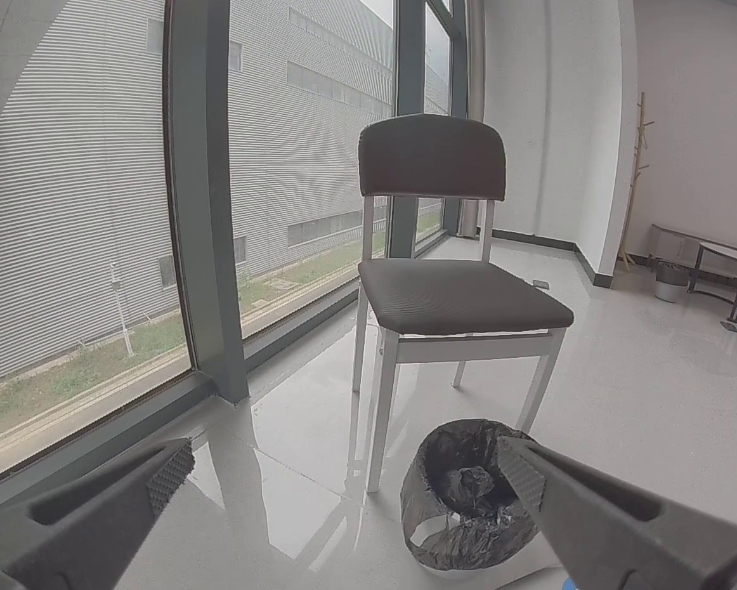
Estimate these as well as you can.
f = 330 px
The range from the camera to point (x=208, y=292) is 77cm.
The distance between the lens and point (x=362, y=579) is 48cm.
Between point (x=305, y=532) and point (x=460, y=210), the one that lies farther from the camera is point (x=460, y=210).
The picture puts point (x=254, y=353) at a depth of 105cm.
The distance separating point (x=458, y=125) and point (x=254, y=353) is roughly 91cm.
Of point (x=458, y=125) and point (x=45, y=168), the camera is farther from point (x=458, y=125).
The 3D distance between point (x=45, y=168) and point (x=362, y=579) comes to 99cm.
